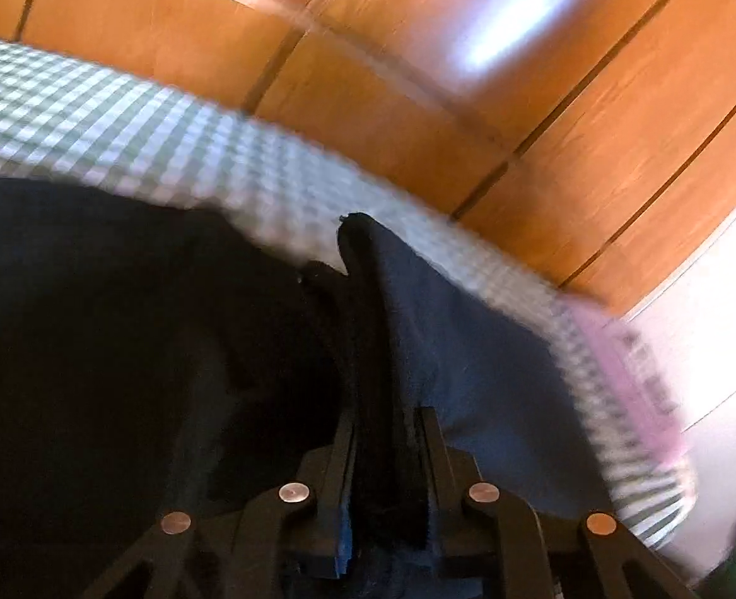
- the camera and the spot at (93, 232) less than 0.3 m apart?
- Yes.
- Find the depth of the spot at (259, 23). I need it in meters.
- It's roughly 0.362 m from the lens.
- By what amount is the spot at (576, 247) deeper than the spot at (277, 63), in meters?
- About 0.347 m.
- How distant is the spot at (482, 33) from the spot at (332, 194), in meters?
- My estimate is 0.311 m.
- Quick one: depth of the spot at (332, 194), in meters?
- About 0.393 m.
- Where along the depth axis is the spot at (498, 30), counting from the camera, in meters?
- It's roughly 0.410 m from the lens.
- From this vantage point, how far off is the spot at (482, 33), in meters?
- The depth is 0.413 m.
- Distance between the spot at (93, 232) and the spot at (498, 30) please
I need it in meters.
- Close to 0.518 m.
